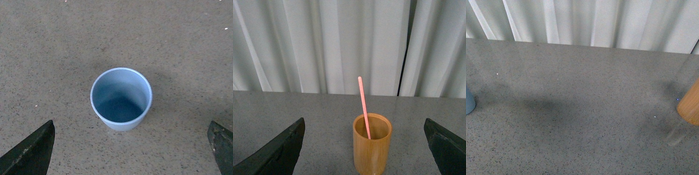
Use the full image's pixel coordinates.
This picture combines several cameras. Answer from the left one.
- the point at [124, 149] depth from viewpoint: 30.0 centimetres
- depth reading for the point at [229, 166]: 8.5 centimetres
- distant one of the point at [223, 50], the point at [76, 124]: the point at [223, 50]
